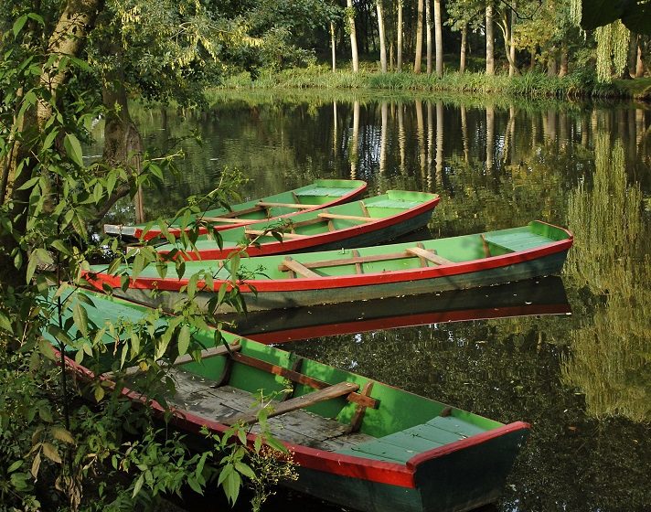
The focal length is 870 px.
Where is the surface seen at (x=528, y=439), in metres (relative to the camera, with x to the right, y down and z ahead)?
(1.73, 1.57, 7.42)

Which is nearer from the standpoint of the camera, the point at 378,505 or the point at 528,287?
the point at 378,505

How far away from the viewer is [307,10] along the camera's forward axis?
13.7m

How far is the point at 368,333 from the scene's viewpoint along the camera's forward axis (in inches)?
414

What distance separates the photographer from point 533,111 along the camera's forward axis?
34062 mm

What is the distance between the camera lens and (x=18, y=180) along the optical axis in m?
4.55

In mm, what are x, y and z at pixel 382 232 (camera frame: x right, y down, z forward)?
(941, -384, 14273)

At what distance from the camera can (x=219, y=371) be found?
8.01 m

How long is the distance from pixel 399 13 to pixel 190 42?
40.6 m

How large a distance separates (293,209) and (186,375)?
825cm

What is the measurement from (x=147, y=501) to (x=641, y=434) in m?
4.71

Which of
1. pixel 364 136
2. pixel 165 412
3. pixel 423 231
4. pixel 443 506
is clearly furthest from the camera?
pixel 364 136

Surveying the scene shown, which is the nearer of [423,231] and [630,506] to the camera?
[630,506]

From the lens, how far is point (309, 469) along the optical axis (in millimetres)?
5988

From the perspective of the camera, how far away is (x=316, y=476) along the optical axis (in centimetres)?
600

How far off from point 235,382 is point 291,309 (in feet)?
10.8

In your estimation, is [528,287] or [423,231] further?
[423,231]

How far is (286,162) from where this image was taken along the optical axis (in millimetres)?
23750

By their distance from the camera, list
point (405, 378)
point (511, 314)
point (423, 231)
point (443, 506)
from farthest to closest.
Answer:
point (423, 231) > point (511, 314) > point (405, 378) > point (443, 506)

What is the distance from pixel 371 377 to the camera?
8.96 meters

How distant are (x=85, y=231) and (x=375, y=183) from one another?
653 inches

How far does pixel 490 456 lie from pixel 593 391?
10.3ft

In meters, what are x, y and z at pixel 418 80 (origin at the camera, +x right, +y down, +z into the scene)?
(5.01, -9.44, 46.78)
